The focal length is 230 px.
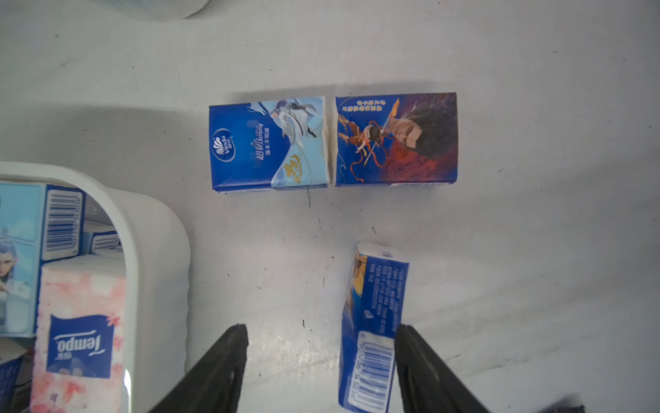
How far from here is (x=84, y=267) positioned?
0.386 ft

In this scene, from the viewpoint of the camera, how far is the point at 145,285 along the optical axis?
0.110m

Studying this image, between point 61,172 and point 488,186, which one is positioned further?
point 488,186

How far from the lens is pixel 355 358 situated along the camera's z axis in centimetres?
13.5

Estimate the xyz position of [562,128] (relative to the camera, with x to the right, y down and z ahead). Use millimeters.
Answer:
(169, -51, 161)

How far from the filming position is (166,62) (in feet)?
0.568

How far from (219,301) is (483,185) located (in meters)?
0.205

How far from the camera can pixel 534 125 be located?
0.532ft

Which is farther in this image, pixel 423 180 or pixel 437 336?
pixel 437 336

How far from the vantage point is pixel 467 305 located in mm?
162

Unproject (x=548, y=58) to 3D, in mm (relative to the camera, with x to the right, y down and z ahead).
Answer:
(161, -98, 163)

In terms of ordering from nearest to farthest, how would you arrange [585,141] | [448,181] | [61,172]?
1. [61,172]
2. [448,181]
3. [585,141]

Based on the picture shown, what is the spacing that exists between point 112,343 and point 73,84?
184 millimetres

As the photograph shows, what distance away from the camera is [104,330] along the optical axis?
4.44 inches

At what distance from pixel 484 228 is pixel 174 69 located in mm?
251

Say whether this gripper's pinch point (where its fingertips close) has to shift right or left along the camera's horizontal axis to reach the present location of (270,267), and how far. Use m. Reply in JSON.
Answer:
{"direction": "left", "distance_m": 0.038}

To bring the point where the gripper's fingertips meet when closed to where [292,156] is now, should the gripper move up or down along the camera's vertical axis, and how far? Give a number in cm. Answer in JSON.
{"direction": "up", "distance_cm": 7.9}

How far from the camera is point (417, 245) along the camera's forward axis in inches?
6.46

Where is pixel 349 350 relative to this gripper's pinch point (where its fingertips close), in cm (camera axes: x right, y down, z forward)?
(1.6, 2.9, 4.1)

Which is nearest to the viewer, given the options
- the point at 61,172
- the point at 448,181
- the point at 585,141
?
the point at 61,172

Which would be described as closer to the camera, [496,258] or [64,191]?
[64,191]

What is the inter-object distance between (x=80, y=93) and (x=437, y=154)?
260 millimetres

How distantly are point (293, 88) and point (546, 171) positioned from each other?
0.616 feet

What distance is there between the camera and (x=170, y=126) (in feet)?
0.564

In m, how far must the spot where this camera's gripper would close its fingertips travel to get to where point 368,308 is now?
0.049

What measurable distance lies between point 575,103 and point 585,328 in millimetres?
146

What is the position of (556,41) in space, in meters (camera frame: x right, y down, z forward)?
(0.166, -0.109, 0.163)
